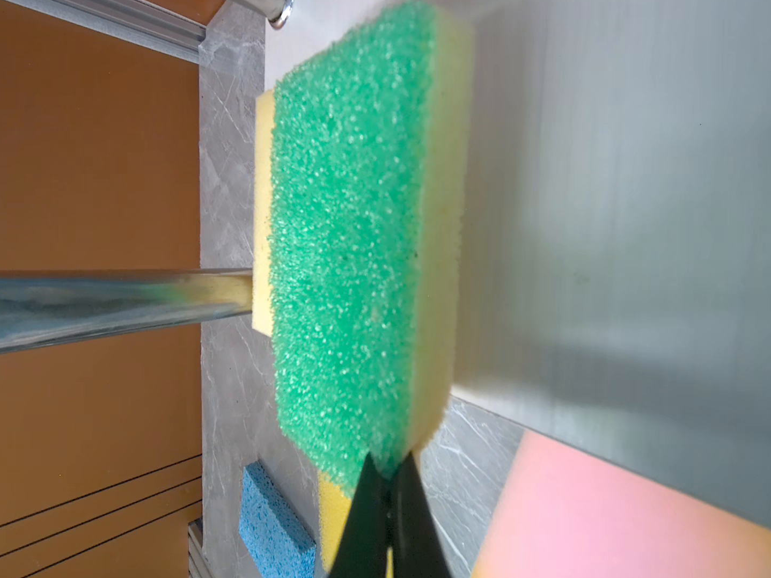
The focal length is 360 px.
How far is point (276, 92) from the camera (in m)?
0.13
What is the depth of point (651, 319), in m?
0.09
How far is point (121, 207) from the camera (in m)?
0.51
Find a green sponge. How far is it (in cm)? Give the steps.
Pixel: (371, 117)
Edges: (347, 492), (374, 20)
Apparent size = sqrt((374 - 347)**2 + (492 - 20)**2) = 473 px
Actual size ~ 11.5 cm
Distance = focal length * actual size / apparent size = 360 * 11.5 / 473 = 8.8 cm
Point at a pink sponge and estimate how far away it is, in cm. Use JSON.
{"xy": [589, 531], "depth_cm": 12.7}
